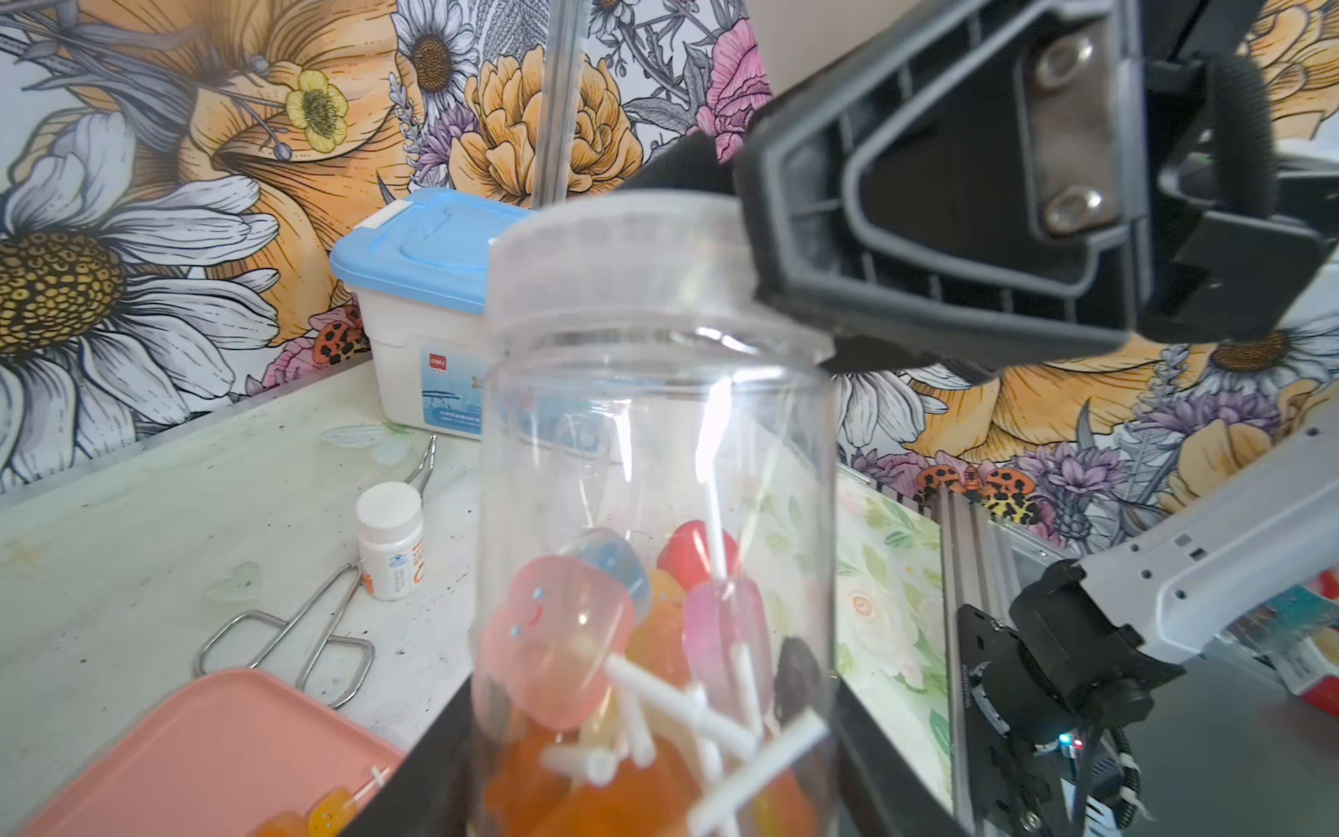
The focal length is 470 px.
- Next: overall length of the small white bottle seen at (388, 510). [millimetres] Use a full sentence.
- Judging from the image, the small white bottle seen at (388, 510) is about 89 mm long.
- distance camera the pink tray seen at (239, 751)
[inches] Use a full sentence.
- The z-distance from the camera to the pink tray seen at (239, 751) is 10.9 in.
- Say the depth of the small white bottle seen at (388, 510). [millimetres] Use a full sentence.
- In camera coordinates, the small white bottle seen at (388, 510) has a depth of 336 mm.
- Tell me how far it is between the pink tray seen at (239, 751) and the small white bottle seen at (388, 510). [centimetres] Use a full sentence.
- From the pink tray seen at (239, 751) to the small white bottle seen at (388, 510) it is 14.6 cm.
